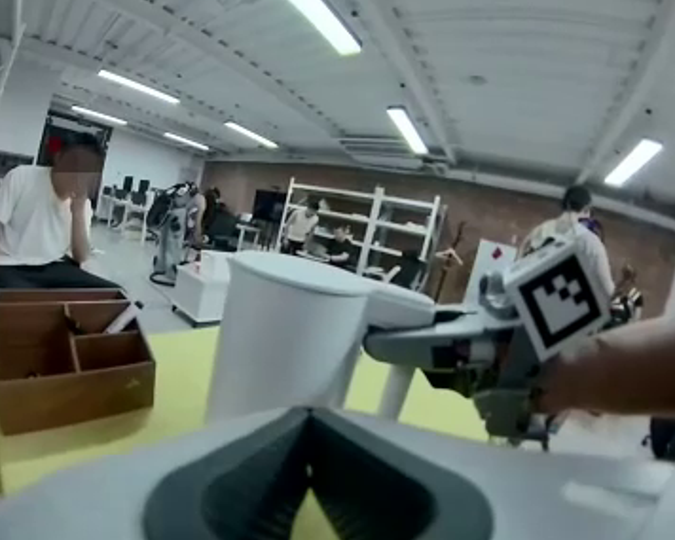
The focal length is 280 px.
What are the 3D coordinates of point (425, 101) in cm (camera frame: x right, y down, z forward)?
(98.7, -180.5, 281.1)

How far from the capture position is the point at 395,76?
2769mm

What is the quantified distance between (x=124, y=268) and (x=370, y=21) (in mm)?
3701

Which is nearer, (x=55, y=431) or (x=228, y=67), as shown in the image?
(x=55, y=431)

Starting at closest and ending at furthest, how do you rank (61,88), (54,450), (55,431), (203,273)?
(54,450), (55,431), (203,273), (61,88)

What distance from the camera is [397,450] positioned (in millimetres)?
73

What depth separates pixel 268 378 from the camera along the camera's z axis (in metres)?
0.212

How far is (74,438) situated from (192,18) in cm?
346.8

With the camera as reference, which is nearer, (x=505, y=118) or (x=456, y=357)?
(x=456, y=357)

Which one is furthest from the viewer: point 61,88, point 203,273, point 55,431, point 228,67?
point 61,88

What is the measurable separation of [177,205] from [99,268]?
4.013 ft

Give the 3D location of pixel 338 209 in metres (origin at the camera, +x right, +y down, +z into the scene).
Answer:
(0.030, -1.117, 5.207)

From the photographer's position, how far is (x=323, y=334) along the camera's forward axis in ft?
0.704

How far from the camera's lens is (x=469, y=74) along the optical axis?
239.5 centimetres

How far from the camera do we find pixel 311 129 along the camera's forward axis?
4859 millimetres

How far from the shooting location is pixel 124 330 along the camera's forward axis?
33.1 centimetres

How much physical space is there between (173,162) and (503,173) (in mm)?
5834

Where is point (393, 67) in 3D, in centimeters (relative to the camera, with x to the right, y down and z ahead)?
(62.6, -208.1, 259.9)

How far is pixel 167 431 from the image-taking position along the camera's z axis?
0.948 feet

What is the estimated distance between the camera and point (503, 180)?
13.372 ft

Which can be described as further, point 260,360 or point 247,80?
point 247,80

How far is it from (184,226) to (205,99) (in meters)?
2.678

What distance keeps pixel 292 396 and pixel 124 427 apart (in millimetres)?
240
